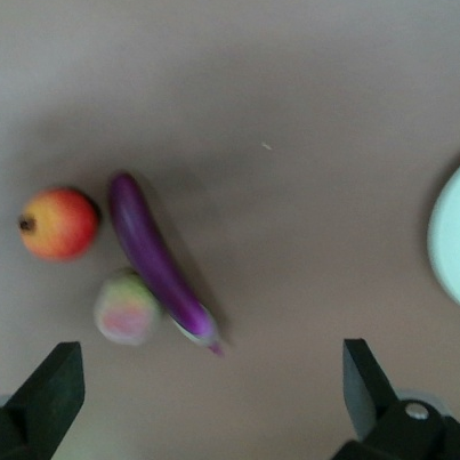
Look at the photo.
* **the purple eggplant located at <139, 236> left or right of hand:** left
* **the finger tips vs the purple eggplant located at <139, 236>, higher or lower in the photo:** lower
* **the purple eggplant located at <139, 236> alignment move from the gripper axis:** 9.6 centimeters to the left, 2.9 centimeters down
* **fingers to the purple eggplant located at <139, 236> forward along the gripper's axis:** 30.9 centimeters
